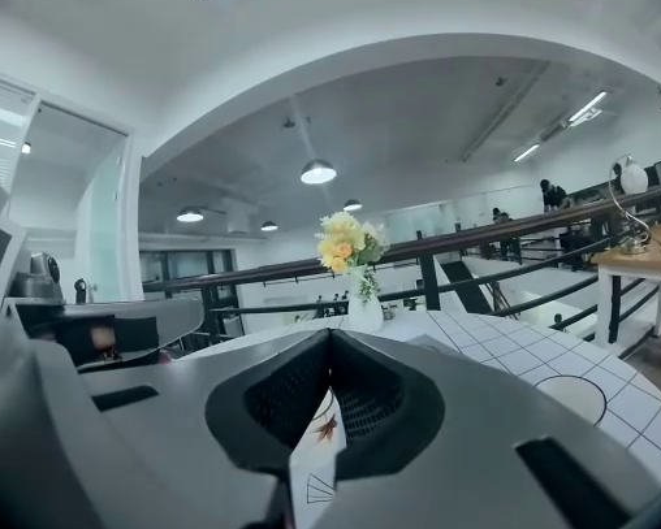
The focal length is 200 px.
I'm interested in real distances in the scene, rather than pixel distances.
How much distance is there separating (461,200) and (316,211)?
396.0 centimetres

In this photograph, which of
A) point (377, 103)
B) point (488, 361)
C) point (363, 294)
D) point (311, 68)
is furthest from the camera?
point (377, 103)

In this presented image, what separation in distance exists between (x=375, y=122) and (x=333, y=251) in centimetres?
342.8

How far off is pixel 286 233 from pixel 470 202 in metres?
5.29

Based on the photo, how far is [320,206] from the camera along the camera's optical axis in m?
5.26

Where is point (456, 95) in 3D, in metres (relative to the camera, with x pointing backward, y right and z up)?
(-2.147, 2.063, 2.680)

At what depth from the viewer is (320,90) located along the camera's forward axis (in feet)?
6.58

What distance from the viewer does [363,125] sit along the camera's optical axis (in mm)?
2857

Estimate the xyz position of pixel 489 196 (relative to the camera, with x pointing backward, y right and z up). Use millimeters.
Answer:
(-4167, 4270, 1684)

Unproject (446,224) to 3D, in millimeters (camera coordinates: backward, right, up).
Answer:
(-4697, 3109, 1011)

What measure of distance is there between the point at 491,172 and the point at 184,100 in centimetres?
628.0

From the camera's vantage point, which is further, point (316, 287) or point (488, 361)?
point (316, 287)

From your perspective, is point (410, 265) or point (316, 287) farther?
point (316, 287)

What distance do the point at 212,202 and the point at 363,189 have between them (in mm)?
3799

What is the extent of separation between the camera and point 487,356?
0.30 meters

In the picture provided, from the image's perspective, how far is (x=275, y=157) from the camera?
3386mm

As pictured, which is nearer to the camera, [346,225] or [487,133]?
[346,225]

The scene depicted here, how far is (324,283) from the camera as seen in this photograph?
19.849ft

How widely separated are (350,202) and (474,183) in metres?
3.36

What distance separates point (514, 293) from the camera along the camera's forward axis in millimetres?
3140

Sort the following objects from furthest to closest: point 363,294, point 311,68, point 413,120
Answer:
point 413,120 > point 311,68 > point 363,294

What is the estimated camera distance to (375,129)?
299.0 cm

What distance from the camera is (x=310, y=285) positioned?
620.6 centimetres
